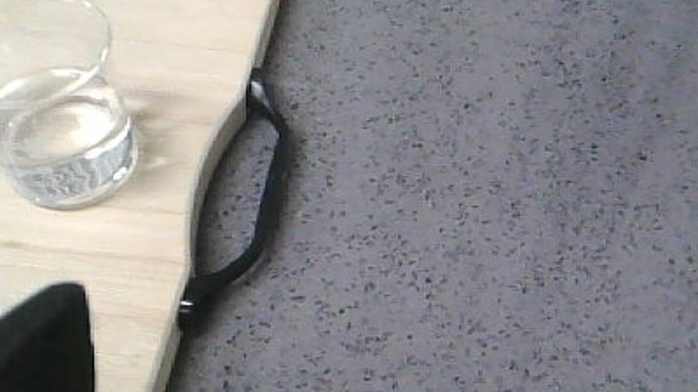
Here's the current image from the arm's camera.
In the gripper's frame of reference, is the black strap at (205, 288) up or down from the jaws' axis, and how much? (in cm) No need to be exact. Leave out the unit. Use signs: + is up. -9
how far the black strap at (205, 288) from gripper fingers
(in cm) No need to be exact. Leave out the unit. 19
